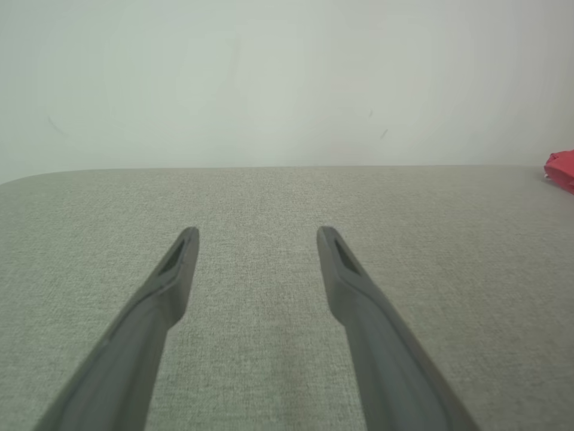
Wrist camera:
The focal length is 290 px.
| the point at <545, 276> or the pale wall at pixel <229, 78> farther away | The pale wall at pixel <229, 78> |
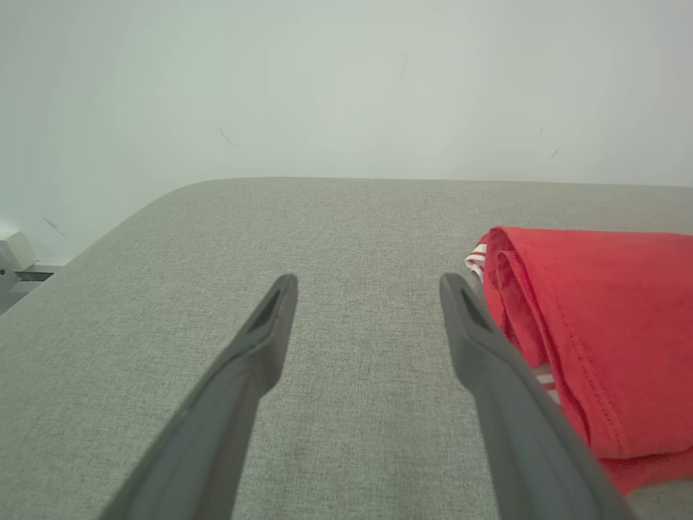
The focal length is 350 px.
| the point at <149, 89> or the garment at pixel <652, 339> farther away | The point at <149, 89> |
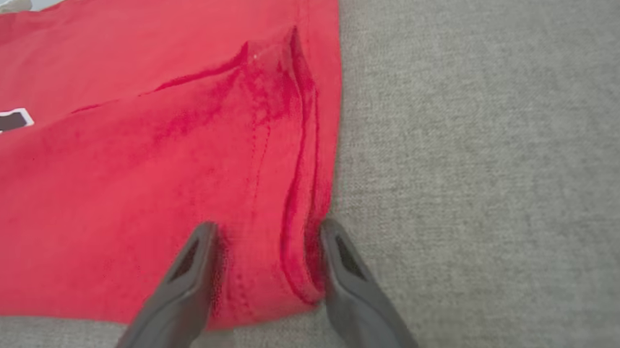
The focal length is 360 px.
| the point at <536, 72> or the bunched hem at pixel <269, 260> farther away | The point at <536, 72> |
